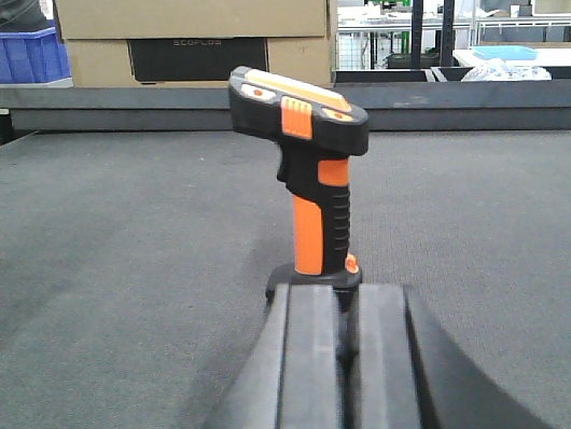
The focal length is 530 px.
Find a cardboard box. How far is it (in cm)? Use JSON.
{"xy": [152, 21], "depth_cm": 95.0}
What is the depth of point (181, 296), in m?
0.444
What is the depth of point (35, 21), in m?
1.837
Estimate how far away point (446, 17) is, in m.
2.019
